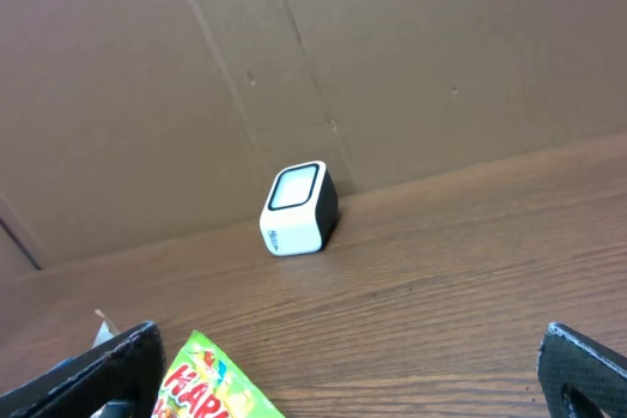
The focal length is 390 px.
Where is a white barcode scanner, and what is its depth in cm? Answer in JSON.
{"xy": [298, 218], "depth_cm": 51.6}
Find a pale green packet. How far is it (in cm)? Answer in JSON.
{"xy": [207, 389], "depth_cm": 31.8}
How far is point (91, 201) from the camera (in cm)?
81.5
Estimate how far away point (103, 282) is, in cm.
71.2
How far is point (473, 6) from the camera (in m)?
0.51
